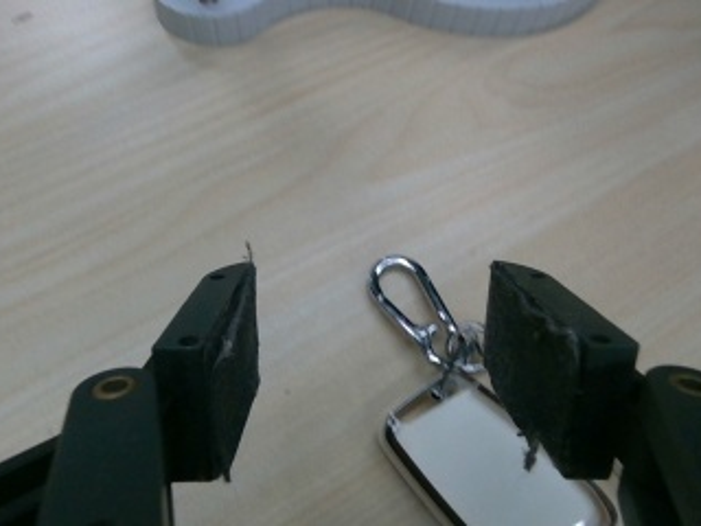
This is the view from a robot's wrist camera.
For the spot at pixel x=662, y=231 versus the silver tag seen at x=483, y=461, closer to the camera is the silver tag seen at x=483, y=461.
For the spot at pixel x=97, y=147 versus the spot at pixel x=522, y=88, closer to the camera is the spot at pixel x=97, y=147.
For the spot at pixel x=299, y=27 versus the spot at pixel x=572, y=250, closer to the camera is the spot at pixel x=572, y=250.
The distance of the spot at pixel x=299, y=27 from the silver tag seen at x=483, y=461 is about 20.2 centimetres.
